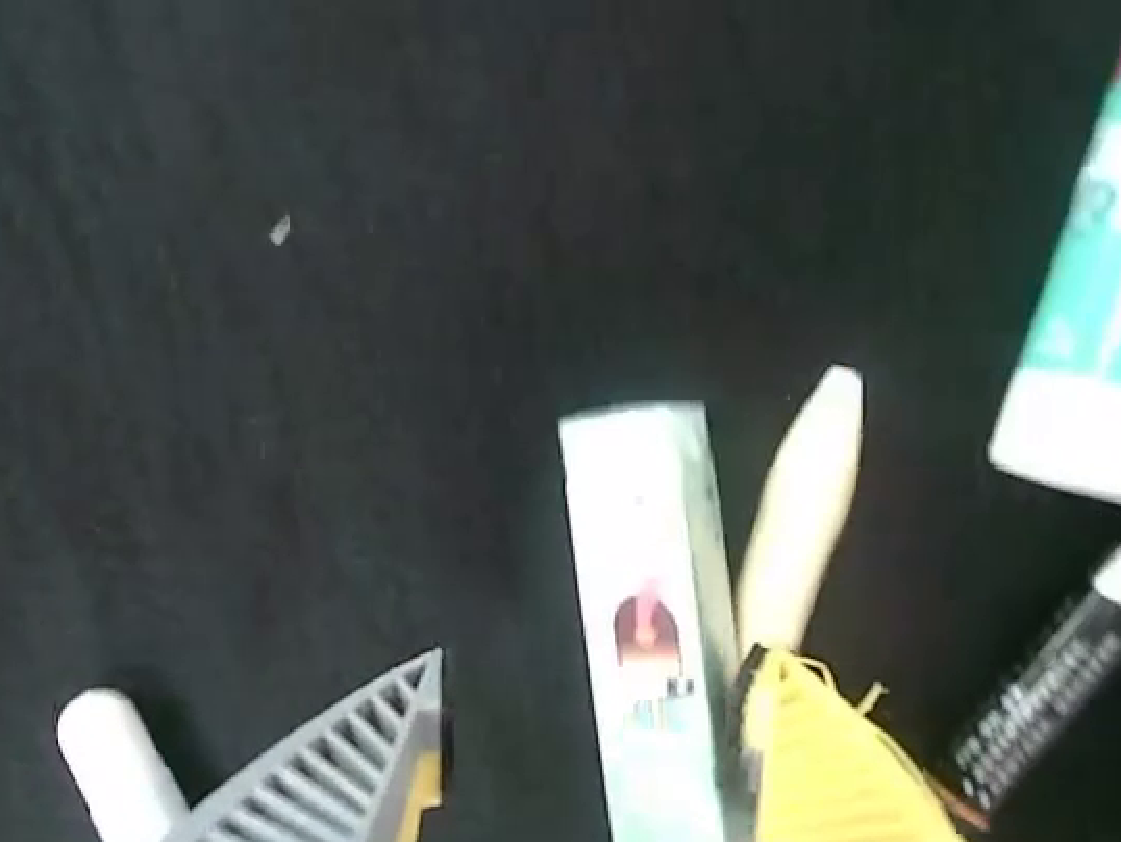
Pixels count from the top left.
Prompt: What depth would a depth sensor at the camera report for the small white-and-teal rectangular eraser block at [644, 605]? Give it in mm. A rough figure will do.
Response: 131 millimeters.

Prompt: How much distance lies between the small white-and-teal rectangular eraser block at [644, 605] and the cream plastic pen at [799, 490], point to point? Give it in mm. A rough figure will do.
Response: 28 millimeters.

Prompt: please estimate depth for the cream plastic pen at [799, 490]
Give it in mm. A rough figure will do.
Response: 136 millimeters.

Prompt: How big is the cream plastic pen at [799, 490] along its longest side? Give it in mm. A rough figure will do.
Response: 42 millimeters.

Prompt: For my lab report, what is the width of the cream plastic pen at [799, 490]? Give it in mm. A rough figure will do.
Response: 12 millimeters.

